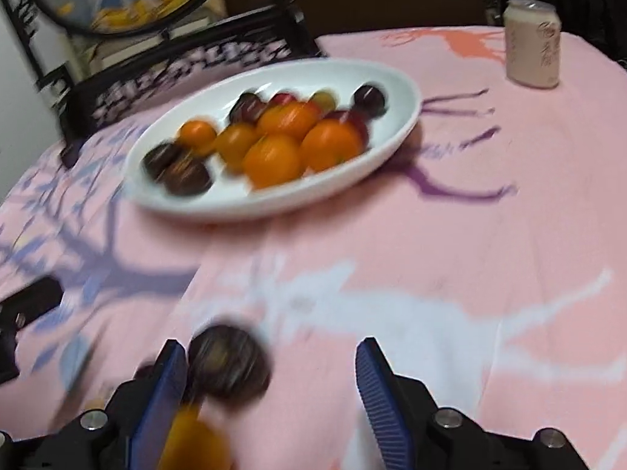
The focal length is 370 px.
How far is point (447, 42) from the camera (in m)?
0.426
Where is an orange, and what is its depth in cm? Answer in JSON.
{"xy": [195, 454], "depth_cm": 12.1}
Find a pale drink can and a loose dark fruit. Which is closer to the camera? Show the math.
Pale drink can: at (533, 42), depth ≈ 25.9 cm
Loose dark fruit: at (229, 363), depth ≈ 15.8 cm
Compare the depths: 15.8 < 25.9
Answer: loose dark fruit
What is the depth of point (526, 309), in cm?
14.9
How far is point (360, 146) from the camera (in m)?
0.225
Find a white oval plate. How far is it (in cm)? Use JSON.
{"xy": [394, 97], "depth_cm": 29.0}
